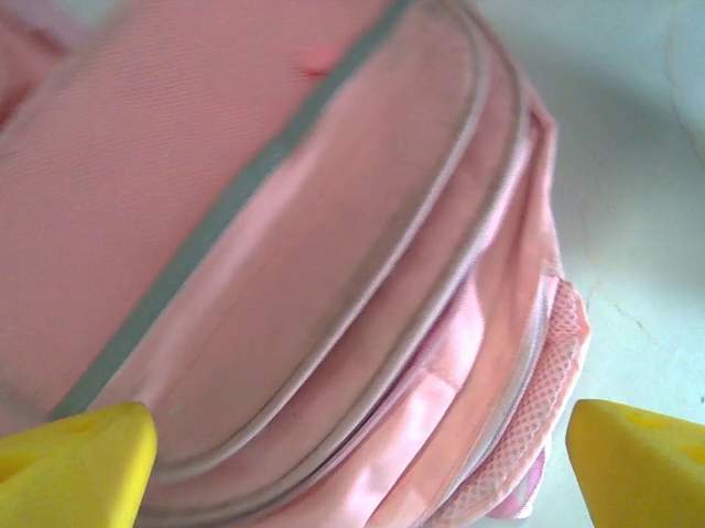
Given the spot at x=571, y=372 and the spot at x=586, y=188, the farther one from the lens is the spot at x=586, y=188.
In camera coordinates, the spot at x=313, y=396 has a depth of 14.7 centimetres.
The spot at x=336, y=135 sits 14.8 centimetres from the camera.
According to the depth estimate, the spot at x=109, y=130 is 15.8 centimetres from the camera.
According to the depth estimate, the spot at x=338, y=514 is 14.7 centimetres from the camera.
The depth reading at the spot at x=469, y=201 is 14.8 centimetres.
